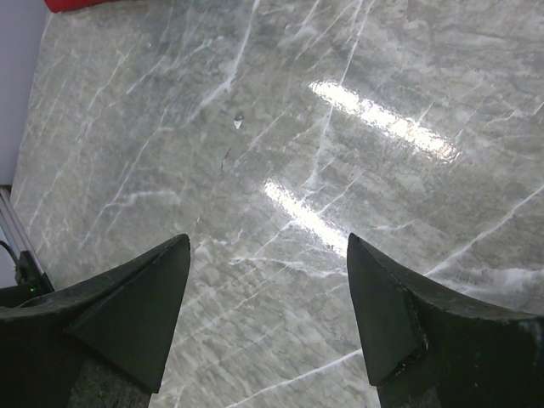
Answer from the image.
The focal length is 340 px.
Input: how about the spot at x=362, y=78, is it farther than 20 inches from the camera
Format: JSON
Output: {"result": false}
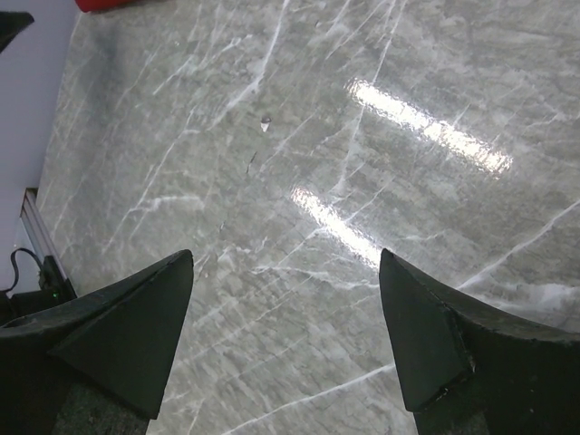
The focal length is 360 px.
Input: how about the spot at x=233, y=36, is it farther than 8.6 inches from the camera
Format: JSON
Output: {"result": true}
